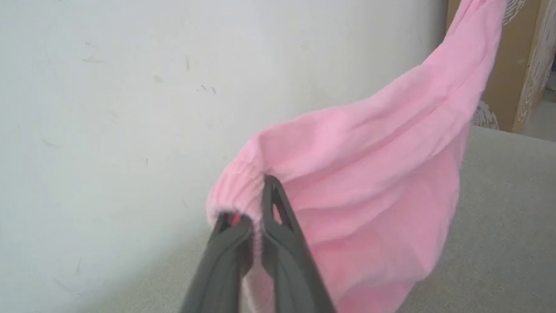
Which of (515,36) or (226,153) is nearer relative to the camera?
(226,153)

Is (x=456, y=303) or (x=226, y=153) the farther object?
(x=226, y=153)

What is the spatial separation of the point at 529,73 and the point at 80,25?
115.5 cm

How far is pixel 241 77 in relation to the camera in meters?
0.606

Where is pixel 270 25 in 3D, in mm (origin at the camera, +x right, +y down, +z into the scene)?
(-16, -269, 613)

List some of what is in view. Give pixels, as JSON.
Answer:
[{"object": "waistband", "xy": [236, 173]}]

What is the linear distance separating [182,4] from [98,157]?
0.944 feet

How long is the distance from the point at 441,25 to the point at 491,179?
2.643 feet

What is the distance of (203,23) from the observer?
520 mm

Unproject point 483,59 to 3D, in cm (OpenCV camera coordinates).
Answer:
(13.6, -6.4, 20.0)

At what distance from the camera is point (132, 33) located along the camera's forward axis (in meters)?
0.452

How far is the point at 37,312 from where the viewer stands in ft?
1.642

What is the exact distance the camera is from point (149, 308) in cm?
43.3

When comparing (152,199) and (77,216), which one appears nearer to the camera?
(77,216)

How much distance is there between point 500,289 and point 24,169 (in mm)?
631

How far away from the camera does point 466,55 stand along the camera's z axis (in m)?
0.197

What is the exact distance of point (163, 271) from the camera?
1.615 ft

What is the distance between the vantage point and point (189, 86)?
21.27 inches
